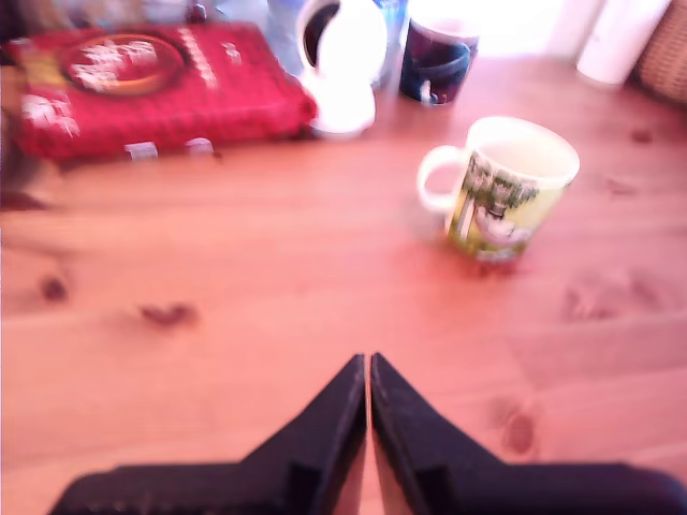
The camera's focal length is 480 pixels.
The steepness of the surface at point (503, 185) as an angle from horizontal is 87°.
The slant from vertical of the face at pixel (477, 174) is 6°.
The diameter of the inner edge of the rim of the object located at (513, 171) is 7.6 centimetres.
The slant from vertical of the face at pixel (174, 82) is 88°.
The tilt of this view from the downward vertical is 46°.
